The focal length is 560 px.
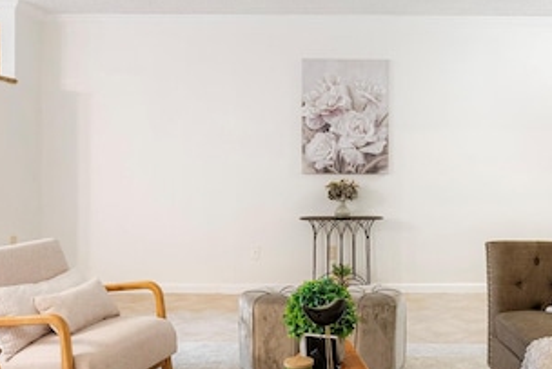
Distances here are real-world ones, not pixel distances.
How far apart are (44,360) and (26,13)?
3768 millimetres

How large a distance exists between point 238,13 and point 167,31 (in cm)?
71

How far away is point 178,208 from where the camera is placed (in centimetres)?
546

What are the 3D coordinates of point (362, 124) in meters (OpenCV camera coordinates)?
(0.83, -0.57, 5.23)

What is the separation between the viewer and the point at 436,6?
15.8 feet

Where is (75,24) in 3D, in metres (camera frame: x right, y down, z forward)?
(-1.90, -1.53, 5.49)

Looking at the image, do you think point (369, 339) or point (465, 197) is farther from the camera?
point (465, 197)

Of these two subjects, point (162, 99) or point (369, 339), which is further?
point (162, 99)

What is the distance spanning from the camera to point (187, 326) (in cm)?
433

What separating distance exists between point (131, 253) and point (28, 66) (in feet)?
6.42

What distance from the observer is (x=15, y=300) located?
260 centimetres

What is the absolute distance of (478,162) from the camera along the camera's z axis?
5.21m

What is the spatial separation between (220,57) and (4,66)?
1.87 meters

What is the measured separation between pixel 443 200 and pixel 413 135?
0.69 m

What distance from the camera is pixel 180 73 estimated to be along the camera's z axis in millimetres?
5415

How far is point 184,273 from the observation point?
5484 mm

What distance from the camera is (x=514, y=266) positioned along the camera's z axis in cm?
284

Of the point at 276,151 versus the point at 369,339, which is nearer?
the point at 369,339

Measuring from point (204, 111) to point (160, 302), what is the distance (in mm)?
2652

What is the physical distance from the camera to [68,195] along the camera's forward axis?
18.2ft

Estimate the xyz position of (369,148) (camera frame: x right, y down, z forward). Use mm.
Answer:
(898, -348, 5233)
